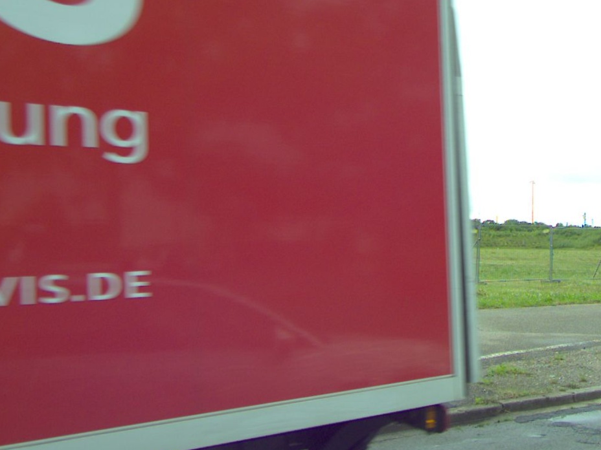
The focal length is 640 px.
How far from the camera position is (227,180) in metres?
2.12

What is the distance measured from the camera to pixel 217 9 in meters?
2.12

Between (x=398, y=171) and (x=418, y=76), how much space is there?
0.38 meters

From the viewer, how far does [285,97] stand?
2.20 m

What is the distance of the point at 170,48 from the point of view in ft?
6.65

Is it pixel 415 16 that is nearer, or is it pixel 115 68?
pixel 115 68

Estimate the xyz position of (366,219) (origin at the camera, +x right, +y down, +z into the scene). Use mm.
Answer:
(243, -19, 2349)

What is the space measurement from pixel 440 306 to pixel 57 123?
1.51 metres

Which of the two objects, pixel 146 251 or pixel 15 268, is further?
pixel 146 251

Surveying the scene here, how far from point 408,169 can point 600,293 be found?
1.18 metres

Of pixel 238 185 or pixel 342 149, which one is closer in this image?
pixel 238 185

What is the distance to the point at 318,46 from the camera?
229cm

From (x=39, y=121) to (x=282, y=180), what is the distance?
2.57 ft

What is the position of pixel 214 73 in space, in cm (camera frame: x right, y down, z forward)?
(-28, -48, 210)

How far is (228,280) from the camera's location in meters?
2.10

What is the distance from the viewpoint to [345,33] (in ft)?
7.66

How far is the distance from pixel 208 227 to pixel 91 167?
0.40 metres

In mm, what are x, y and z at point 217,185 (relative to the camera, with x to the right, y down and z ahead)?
(-270, -124, 2090)

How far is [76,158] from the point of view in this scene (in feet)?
6.29

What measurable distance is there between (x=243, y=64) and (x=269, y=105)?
154 millimetres

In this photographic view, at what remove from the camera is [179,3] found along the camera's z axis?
2.05 metres

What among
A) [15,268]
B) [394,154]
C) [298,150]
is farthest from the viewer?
[394,154]

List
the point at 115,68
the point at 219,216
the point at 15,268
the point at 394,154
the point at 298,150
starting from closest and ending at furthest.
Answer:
the point at 15,268 → the point at 115,68 → the point at 219,216 → the point at 298,150 → the point at 394,154
